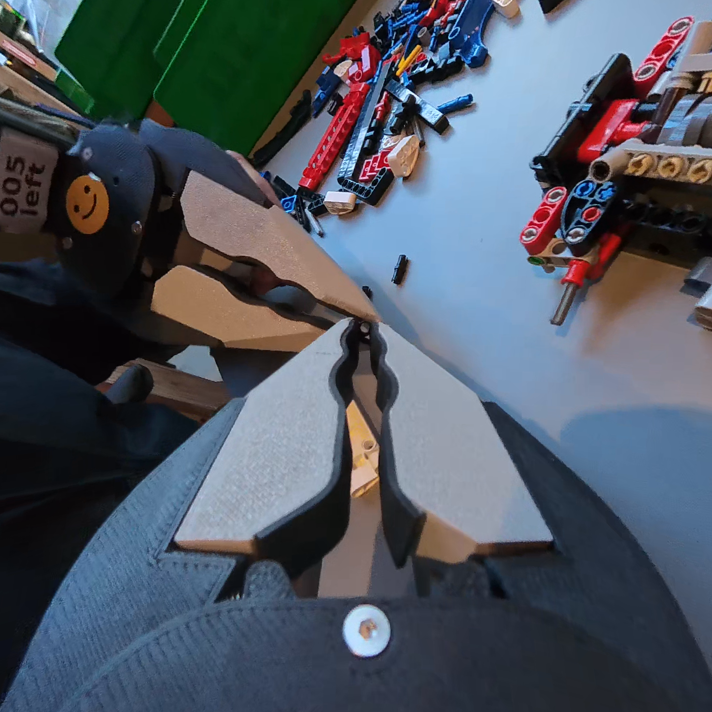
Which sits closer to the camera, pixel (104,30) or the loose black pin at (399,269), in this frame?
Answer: the loose black pin at (399,269)
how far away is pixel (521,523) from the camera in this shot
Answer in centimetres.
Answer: 6.6 cm
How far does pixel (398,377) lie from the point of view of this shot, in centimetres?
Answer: 10.3 cm
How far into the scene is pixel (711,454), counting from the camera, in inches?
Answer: 4.2 in
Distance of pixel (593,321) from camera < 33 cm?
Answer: yes
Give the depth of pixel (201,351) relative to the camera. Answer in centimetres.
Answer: 191.8 cm
